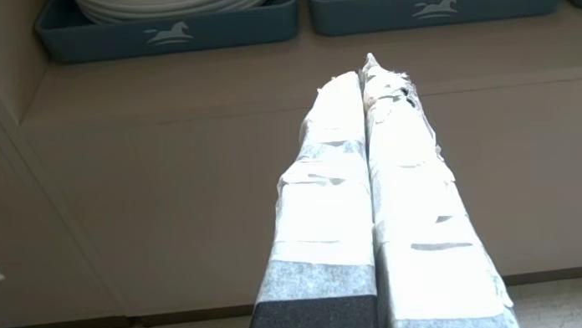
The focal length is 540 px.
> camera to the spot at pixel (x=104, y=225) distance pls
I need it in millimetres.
585 mm
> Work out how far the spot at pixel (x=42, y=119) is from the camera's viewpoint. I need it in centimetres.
48.6 cm
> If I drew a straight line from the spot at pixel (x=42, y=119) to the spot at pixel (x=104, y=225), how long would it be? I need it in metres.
0.146 m
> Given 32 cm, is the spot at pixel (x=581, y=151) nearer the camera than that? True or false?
false
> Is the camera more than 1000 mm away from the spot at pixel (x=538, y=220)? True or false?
false
